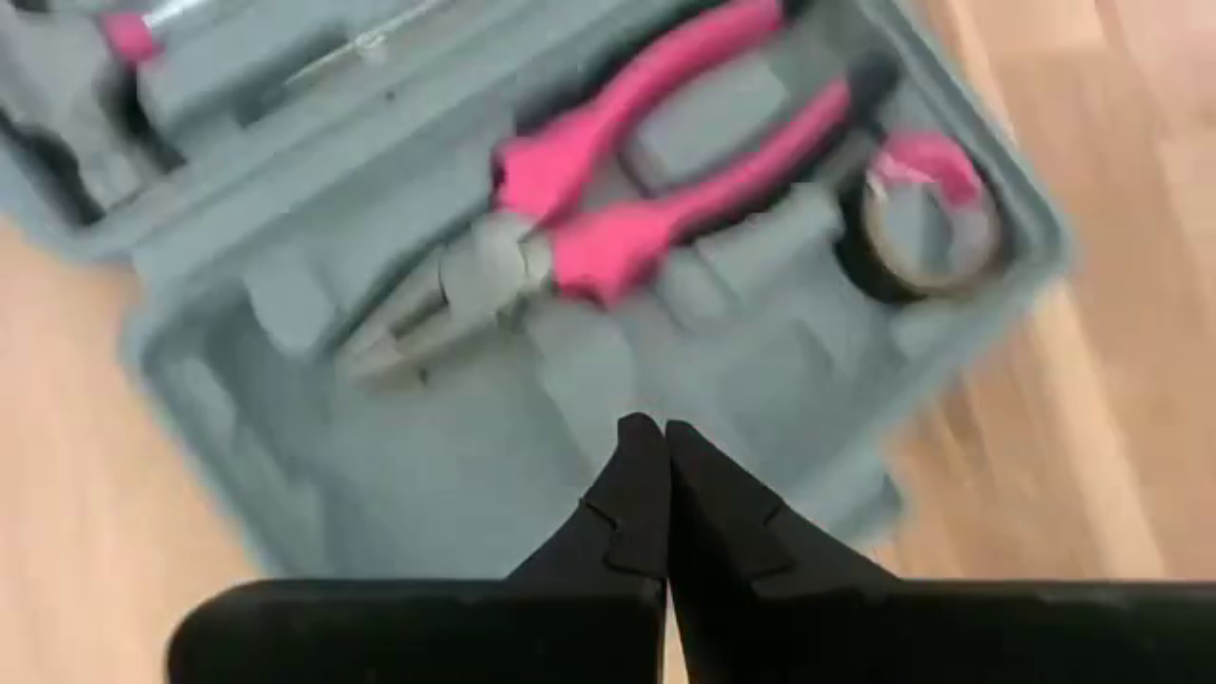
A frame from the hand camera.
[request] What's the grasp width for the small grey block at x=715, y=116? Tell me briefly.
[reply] About 2.2 centimetres, judging by the image.
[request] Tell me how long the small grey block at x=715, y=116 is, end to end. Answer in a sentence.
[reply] I'd guess 4.8 centimetres.
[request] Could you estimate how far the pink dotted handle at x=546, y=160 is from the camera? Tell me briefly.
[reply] 15.3 centimetres.
